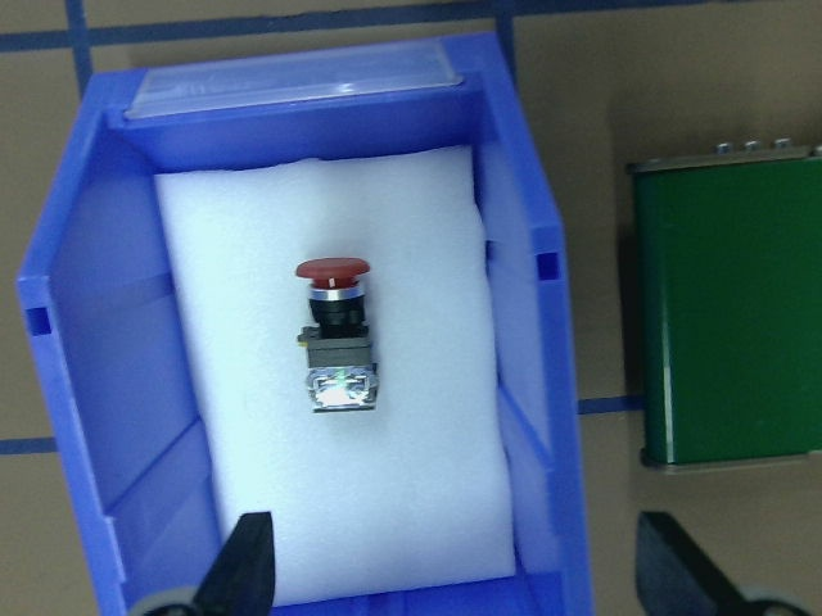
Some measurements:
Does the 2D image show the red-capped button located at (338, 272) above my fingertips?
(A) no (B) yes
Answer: (B)
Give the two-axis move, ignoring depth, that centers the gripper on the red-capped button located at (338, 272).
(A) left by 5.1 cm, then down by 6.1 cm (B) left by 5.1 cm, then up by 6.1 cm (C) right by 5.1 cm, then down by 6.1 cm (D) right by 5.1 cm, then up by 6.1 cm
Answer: (B)
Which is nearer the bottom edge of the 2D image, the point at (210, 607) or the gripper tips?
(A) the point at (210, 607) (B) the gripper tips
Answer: (A)
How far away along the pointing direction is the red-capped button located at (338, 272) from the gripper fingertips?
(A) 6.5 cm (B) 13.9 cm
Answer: (B)
